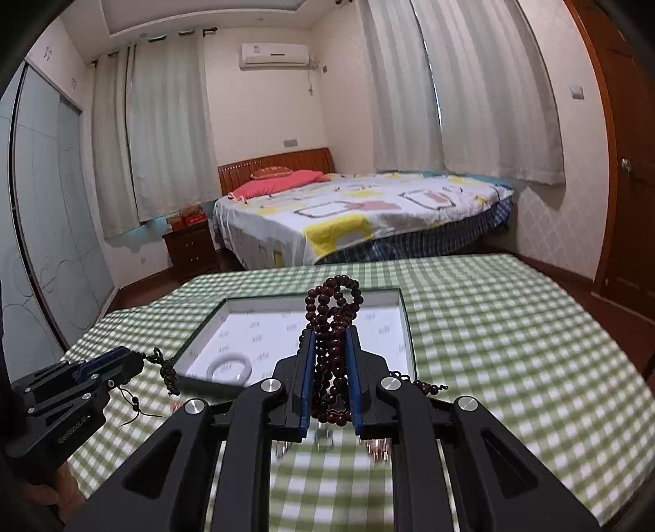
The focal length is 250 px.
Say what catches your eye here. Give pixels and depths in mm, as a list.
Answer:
- box (204, 330): 386 mm

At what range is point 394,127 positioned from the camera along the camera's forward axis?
70.48 inches

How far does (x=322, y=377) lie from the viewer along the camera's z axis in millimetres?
112

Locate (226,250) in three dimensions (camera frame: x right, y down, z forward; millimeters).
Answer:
(-1121, -251, 2532)

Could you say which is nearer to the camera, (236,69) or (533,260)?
(533,260)

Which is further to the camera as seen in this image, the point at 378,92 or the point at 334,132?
the point at 334,132

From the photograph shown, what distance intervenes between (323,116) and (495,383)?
128.78 inches

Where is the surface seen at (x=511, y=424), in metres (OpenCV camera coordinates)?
(0.186, 0.155, 0.173)

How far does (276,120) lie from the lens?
2470 millimetres

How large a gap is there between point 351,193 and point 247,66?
2.341 metres

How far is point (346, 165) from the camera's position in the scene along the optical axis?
2.726 m

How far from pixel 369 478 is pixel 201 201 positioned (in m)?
2.607

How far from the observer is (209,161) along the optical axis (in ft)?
6.962

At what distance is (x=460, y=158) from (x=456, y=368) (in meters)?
1.705

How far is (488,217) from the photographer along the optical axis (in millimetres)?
1168

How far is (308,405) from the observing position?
0.235ft

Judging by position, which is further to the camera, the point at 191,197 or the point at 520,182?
the point at 191,197

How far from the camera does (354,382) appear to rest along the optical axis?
7.8 cm
